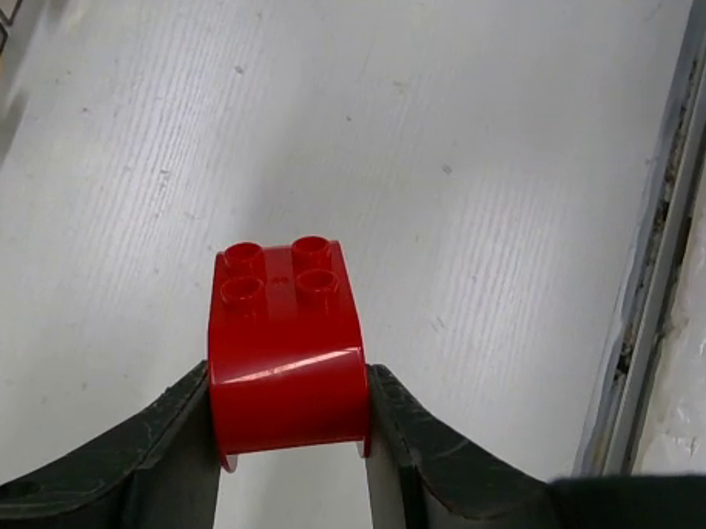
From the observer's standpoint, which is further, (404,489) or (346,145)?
(346,145)

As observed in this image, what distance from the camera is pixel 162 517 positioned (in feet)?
0.273

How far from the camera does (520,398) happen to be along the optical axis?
1.090ft

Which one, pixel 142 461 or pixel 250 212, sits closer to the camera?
pixel 142 461

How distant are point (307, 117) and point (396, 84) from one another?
5.4 cm

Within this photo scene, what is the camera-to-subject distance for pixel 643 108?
0.370m

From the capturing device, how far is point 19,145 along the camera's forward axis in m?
0.300

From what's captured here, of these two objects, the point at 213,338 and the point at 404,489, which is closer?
the point at 404,489

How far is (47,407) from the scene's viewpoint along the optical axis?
0.935ft

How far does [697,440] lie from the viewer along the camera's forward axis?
346 mm

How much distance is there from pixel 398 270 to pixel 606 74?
6.77 inches

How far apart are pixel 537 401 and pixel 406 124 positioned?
0.169m

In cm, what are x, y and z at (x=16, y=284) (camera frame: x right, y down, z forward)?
(-16.8, 1.0, 29.0)

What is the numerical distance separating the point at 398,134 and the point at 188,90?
115mm

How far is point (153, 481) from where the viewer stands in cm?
7.9

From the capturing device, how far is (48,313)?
0.291 m

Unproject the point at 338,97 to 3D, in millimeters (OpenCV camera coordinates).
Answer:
(-8, -90, 335)

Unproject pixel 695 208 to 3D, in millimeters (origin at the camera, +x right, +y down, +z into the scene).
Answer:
(200, -32, 366)

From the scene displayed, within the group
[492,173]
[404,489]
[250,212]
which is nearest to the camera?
[404,489]

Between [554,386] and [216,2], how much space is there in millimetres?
278

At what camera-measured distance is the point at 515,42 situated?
36.0cm

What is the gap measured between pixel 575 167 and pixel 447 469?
1.016 feet

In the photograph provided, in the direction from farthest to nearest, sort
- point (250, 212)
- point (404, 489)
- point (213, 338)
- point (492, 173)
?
1. point (492, 173)
2. point (250, 212)
3. point (213, 338)
4. point (404, 489)
